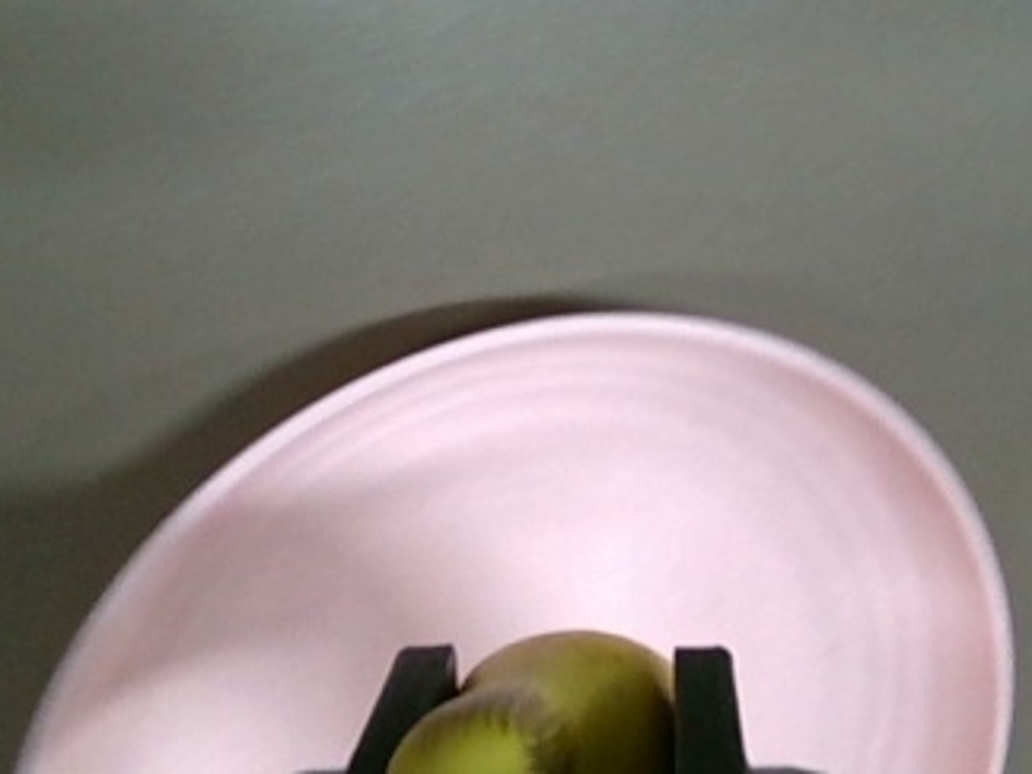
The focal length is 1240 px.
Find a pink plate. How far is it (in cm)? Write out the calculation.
Location: (670, 485)
Edge pixels: (105, 597), (997, 570)
Apparent size = √((997 − 105)² + (597 − 570)²) = 892 px
Physical size ≈ 17.4 cm
Distance from the camera = focal length × physical size / apparent size = 1240 × 17.4 / 892 = 24.2 cm
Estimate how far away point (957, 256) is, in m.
0.273
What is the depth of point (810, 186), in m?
0.256
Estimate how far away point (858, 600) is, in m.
0.268
